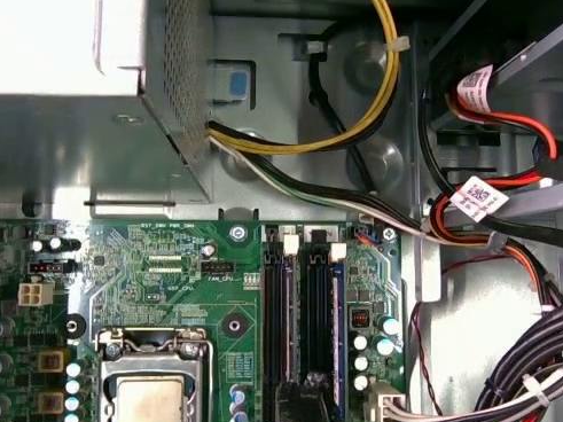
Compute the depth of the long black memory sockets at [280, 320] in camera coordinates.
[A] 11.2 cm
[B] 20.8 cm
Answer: [B] 20.8 cm
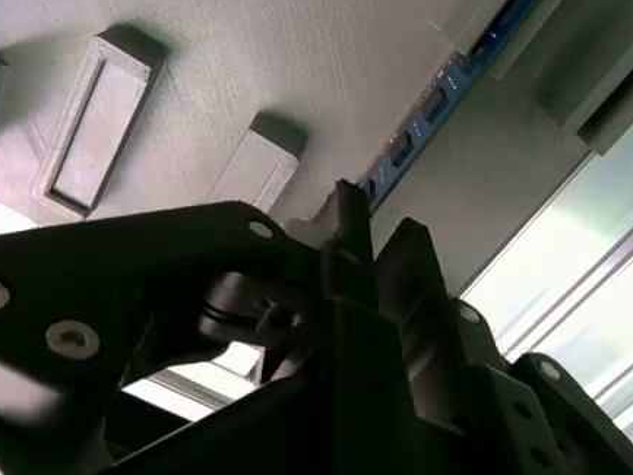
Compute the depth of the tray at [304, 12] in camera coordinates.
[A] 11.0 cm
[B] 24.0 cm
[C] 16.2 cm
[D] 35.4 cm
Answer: [C] 16.2 cm
